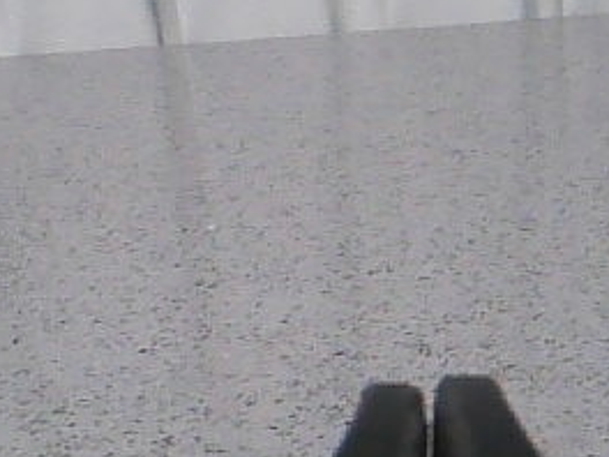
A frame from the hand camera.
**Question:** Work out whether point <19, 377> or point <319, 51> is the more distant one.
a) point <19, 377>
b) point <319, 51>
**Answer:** b

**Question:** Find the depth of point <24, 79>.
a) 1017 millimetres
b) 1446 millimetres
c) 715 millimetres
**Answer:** c

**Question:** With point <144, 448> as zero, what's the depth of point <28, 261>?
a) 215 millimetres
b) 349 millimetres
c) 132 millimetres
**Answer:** c

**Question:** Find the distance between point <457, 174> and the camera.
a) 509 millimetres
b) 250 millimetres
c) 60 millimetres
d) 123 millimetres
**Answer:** a

